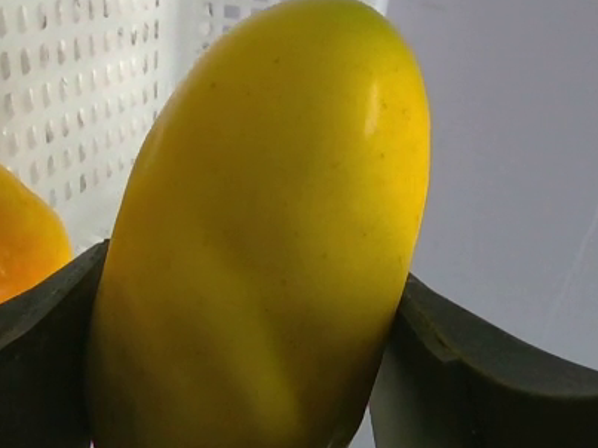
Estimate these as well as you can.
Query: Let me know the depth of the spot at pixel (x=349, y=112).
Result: 8.9 cm.
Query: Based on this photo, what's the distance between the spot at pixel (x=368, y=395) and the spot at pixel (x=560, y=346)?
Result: 31.6 cm.
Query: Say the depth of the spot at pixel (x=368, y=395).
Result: 11.0 cm.
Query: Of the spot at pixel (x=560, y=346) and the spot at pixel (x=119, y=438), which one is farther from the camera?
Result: The spot at pixel (x=560, y=346).
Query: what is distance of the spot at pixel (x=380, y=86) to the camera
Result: 9.2 cm.
